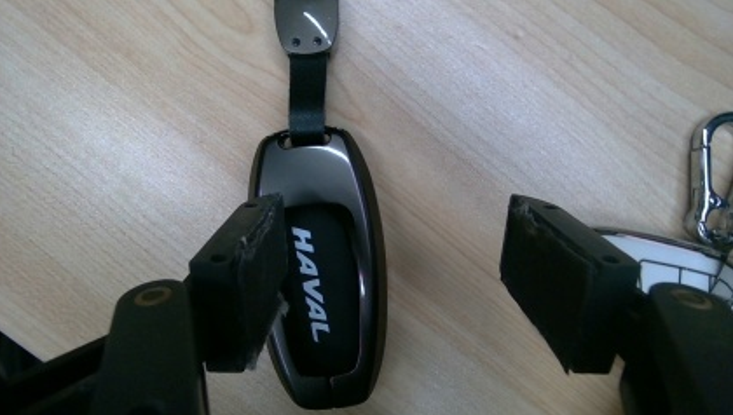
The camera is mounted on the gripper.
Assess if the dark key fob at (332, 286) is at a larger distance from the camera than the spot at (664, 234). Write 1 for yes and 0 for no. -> 0
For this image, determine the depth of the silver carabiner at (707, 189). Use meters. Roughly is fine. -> About 0.13 m.
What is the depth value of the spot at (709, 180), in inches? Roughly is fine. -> About 5 in.
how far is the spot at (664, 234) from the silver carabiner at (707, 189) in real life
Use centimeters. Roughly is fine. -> About 2 cm.
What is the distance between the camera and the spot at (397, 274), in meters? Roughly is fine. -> About 0.13 m.
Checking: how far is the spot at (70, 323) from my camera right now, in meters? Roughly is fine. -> About 0.13 m.
